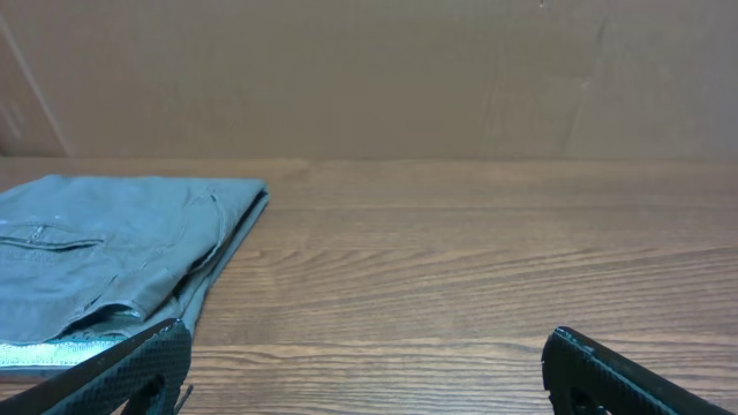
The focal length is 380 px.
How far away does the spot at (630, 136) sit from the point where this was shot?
Its depth is about 0.627 metres.
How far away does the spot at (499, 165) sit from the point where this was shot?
Its depth is about 0.611 metres.
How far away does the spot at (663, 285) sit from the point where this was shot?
Its depth is about 0.367 metres.
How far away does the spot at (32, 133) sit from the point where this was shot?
Its depth is about 0.574 metres.
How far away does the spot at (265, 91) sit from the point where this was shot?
Its depth is about 0.554 metres.
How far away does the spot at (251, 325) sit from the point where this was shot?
Its depth is about 0.310 metres.
